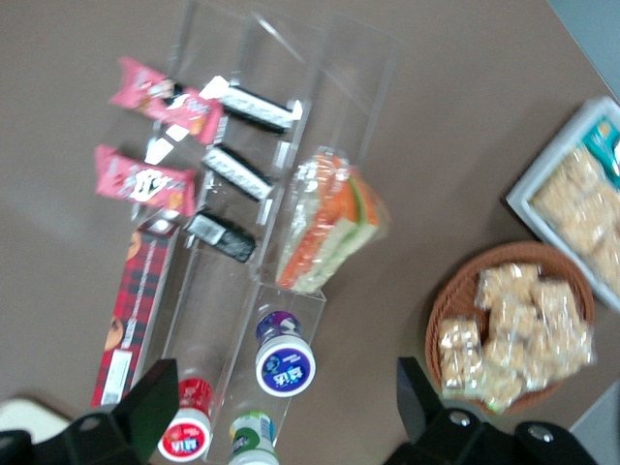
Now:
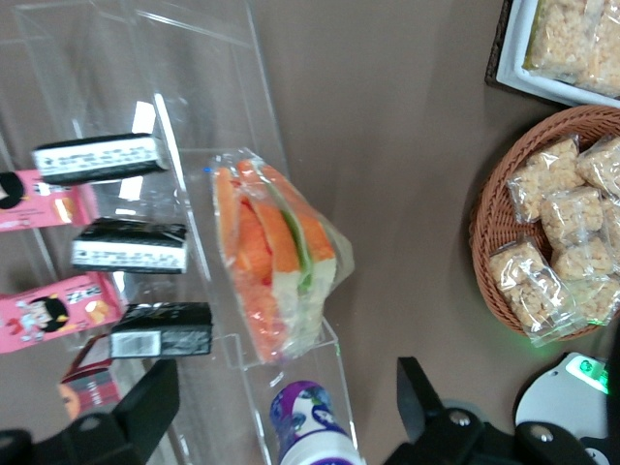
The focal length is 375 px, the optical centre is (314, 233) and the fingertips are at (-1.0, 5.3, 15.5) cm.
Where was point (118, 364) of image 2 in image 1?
[176, 238]
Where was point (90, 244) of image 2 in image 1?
[220, 155]
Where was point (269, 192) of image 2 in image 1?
[349, 181]
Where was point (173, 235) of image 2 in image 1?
[266, 178]
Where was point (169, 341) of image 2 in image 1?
[226, 239]
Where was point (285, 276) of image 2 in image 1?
[346, 222]
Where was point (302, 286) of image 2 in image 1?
[348, 235]
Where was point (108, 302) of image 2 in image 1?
[184, 199]
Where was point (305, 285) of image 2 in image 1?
[350, 235]
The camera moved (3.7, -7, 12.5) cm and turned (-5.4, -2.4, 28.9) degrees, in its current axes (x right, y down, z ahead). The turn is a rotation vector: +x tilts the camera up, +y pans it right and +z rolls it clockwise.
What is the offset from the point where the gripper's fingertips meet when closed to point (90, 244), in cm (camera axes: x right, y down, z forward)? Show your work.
Same point in image 1: (220, 155)
Lens distortion: small
Corrected for the turn = (220, 155) rotated by (5.4, 2.4, -28.9) degrees = (200, 172)
Parallax in x = 200 - 90 = 110 px
Pixels from centre = 200 - 314 = -114 px
Depth = (focal length * move right - pixels from centre * move ahead) / parallax = (375 * 3.7 - (-114) * 12.5) / 110 = (1387.5 - (-1425)) / 110 = 2812.5 / 110 = 25.6 cm
Right of the camera ~ -15.5 cm
Down from the camera ~ 0.8 cm
Offset = (right, down, depth) - fingertips = (-15.5, 0.8, 25.6) - (-1.0, 5.3, 15.5) = (-14.5, -4.5, 10.1) cm
Between the fingers? no
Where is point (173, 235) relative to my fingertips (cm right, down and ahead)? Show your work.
Same point in image 1: (266, 178)
Lens distortion: small
Corrected for the turn = (266, 178) rotated by (5.4, 2.4, -28.9) degrees = (251, 170)
Parallax in x = 251 - 173 = 78 px
Pixels from centre = 251 - 314 = -63 px
Depth = (focal length * move right - pixels from centre * move ahead) / parallax = (375 * 3.7 - (-63) * 12.5) / 78 = (1387.5 - (-787.5)) / 78 = 2175 / 78 = 27.9 cm
Right of the camera = (x - centre x) * depth / focal length = (173 - 314) * 27.9 / 375 = -10.5 cm
Down from the camera = (y - centre y) * depth / focal length = (235 - 233) * 27.9 / 375 = 0.1 cm
Offset = (right, down, depth) - fingertips = (-10.5, 0.1, 27.9) - (-1.0, 5.3, 15.5) = (-9.5, -5.2, 12.4) cm
Between the fingers? no
